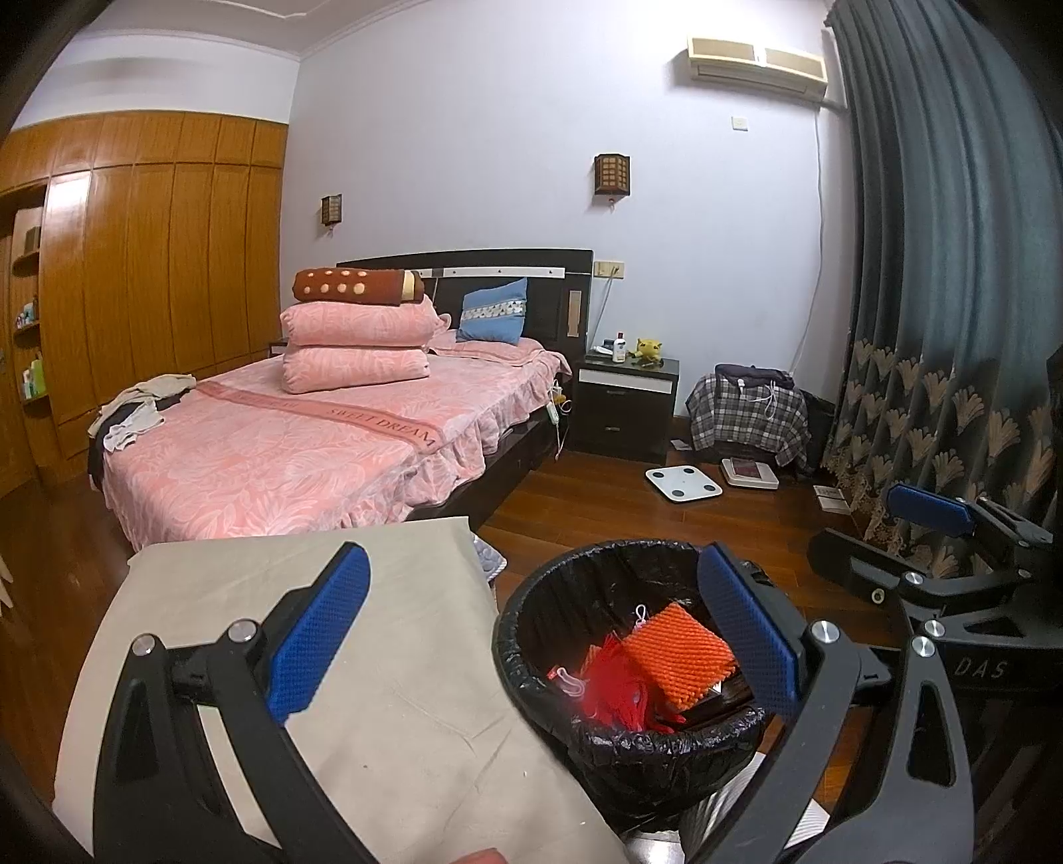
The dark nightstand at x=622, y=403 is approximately 0.497 m in width.
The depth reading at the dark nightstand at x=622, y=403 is 1.938 m.
